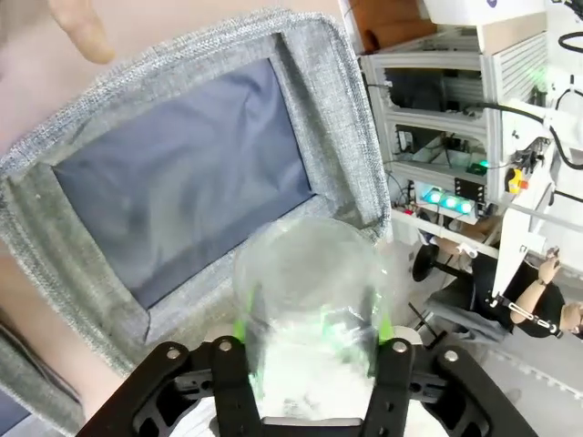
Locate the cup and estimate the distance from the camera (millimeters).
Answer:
[311, 283], 112 millimeters

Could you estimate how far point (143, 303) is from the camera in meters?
0.279

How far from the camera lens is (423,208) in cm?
210.4

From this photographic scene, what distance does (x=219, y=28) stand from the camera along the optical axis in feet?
0.628

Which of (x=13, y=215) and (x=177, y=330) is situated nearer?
(x=13, y=215)

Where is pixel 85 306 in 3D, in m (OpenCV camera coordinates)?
(-0.168, 0.066, 0.221)

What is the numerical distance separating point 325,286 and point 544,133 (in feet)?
4.269

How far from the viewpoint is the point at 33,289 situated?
21.6cm

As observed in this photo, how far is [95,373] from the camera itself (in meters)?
0.270

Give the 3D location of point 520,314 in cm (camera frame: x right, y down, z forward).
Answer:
(118.4, 48.4, 142.2)

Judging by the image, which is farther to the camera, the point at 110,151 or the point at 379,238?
the point at 379,238

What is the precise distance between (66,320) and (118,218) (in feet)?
0.319

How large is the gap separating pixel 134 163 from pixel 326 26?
7.38 inches

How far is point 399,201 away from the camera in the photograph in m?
2.034

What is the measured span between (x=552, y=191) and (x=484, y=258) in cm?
69.7

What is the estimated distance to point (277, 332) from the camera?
10.3 cm

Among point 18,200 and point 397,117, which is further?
point 397,117

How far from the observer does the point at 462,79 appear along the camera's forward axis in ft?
4.920
